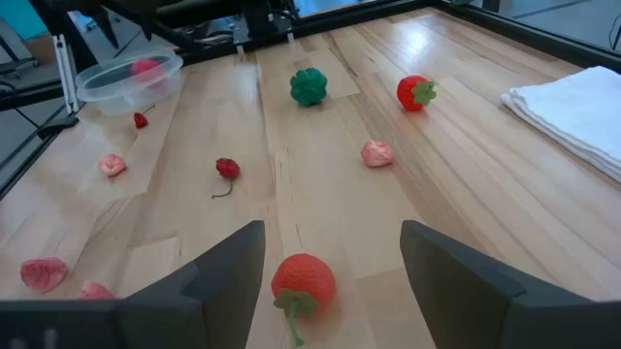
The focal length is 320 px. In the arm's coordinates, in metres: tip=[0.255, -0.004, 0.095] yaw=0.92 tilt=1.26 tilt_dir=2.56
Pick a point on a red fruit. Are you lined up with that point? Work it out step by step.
Red fruit: pixel (303, 281)
Going straight down, the gripper lands: below the image
Offset right in the image ≈ -0.030 m
Offset up in the image ≈ 0.034 m
Image right, in the arm's axes = (cos(yaw), sin(yaw)) = (cos(0.92), sin(0.92)) = (0.606, 0.796)
Image up, in the arm's axes = (-sin(yaw), cos(yaw)) = (-0.796, 0.606)
Move = offset right × image right + offset up × image up = -0.030 × (0.606, 0.796) + 0.034 × (-0.796, 0.606) = (-0.045, -0.003) m
Target = tip + move = (0.255, -0.004) + (-0.045, -0.003) = (0.210, -0.007) m
Length of the move = √((-0.045)² + (-0.003)²) = 0.045 m
Lined up (within 0.02 m)? 0.045 ≥ 0.02, so no
